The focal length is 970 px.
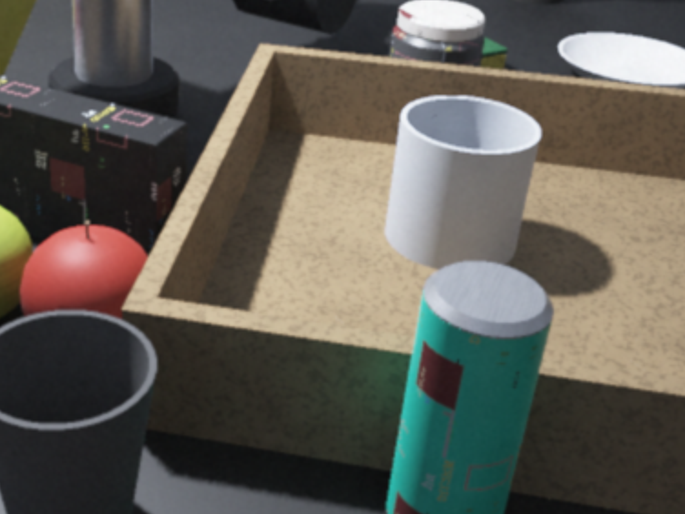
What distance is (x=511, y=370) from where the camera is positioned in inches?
15.75

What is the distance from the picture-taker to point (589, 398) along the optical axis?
467 mm

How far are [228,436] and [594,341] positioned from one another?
243 millimetres

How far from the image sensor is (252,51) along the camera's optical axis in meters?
1.007

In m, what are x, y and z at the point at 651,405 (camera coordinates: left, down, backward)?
(-0.140, 0.068, -0.465)

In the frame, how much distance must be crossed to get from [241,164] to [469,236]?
17.4 cm

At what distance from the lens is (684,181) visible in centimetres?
82.2

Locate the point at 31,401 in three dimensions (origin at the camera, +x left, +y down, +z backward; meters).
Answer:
(0.145, 0.068, -0.443)

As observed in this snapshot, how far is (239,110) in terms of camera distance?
2.256ft

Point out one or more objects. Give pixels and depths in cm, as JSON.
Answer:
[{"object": "cup", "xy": [68, 463], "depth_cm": 38.5}, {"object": "bowl", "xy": [631, 61], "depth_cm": 105.4}, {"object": "box", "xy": [66, 159], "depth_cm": 61.2}, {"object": "can", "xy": [467, 405], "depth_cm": 40.8}]

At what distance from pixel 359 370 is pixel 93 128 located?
0.800 feet

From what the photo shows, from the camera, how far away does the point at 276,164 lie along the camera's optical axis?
77.9 cm

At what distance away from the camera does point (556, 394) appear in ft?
1.535

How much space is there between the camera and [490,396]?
0.405m
